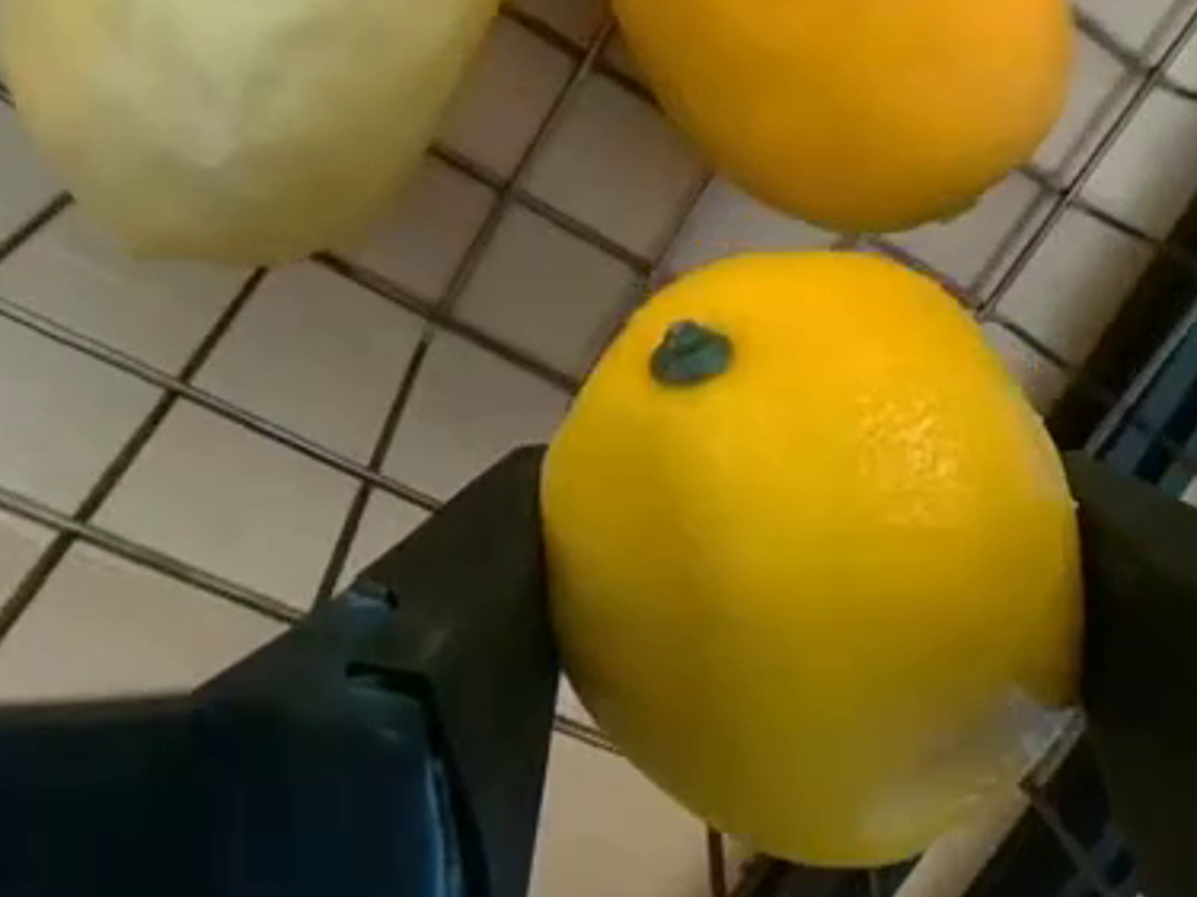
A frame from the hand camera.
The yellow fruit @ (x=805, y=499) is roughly 5 centimeters across.
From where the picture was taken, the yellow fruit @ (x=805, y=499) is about 8 centimeters away.
